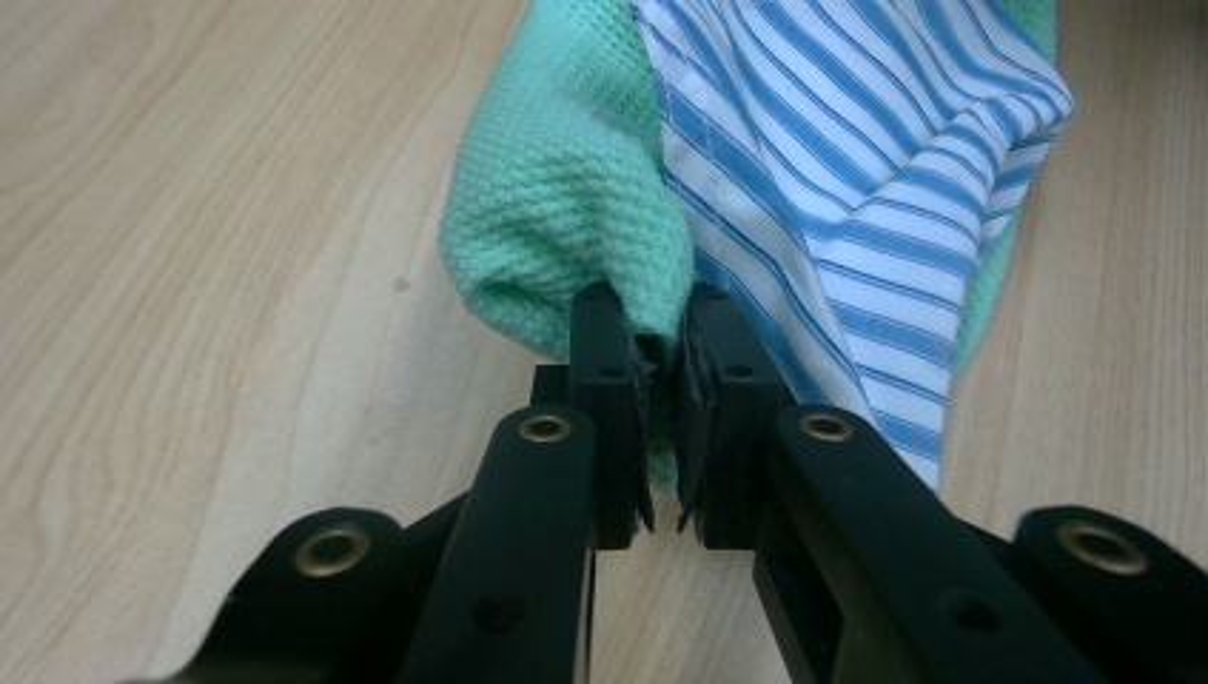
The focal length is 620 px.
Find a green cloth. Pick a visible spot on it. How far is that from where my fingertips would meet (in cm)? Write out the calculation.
Where the fingertips would meet: at (659, 353), depth ≈ 11.2 cm
Green cloth: at (565, 220), depth ≈ 9.8 cm
Forward = object depth - fingertip depth = 9.8 - 11.2 = -1.4 cm
Right of the fingertips ≈ -1.6 cm
Down from the fingertips ≈ -2.1 cm
Distance = √(forward² + right² + down²) = √((-1.4)² + (-1.6)² + (-2.1)²) = 3.0 cm
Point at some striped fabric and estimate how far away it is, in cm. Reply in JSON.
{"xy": [867, 115], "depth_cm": 12.1}
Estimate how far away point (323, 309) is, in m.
0.16
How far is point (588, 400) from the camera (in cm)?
8.0
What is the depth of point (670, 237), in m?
0.09
